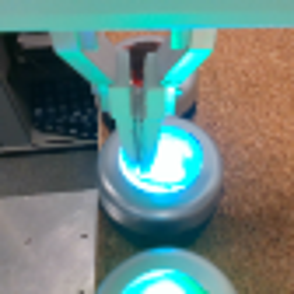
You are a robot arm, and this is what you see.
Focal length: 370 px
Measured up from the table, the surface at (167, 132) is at 1.6 inches.
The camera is 7.6 inches above the table.
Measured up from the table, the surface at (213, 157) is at 1.4 inches.
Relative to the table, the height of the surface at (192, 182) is 1.5 inches.
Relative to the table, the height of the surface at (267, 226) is 0.0 inches.
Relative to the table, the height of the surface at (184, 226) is 0.8 inches.
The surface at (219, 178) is 1.2 inches above the table.
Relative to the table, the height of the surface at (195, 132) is 1.5 inches.
